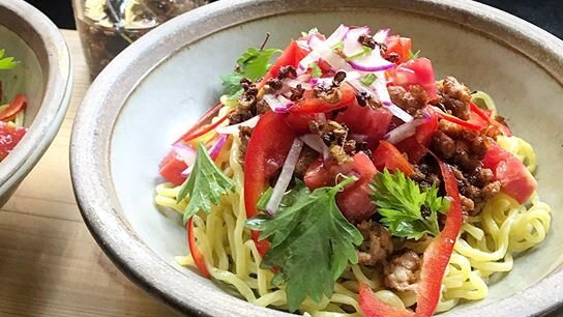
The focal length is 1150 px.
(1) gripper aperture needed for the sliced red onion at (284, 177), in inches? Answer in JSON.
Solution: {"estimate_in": 0.2}
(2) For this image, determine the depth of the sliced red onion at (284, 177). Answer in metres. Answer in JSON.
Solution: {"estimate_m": 0.466}
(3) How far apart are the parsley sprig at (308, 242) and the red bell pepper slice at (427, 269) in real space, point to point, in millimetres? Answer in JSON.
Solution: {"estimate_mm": 48}
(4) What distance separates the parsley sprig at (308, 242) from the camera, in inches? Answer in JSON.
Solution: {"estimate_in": 17.4}
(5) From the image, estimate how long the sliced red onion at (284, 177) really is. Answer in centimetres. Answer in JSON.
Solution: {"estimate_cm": 3.3}
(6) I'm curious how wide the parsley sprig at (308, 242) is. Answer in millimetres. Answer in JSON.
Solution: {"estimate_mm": 47}
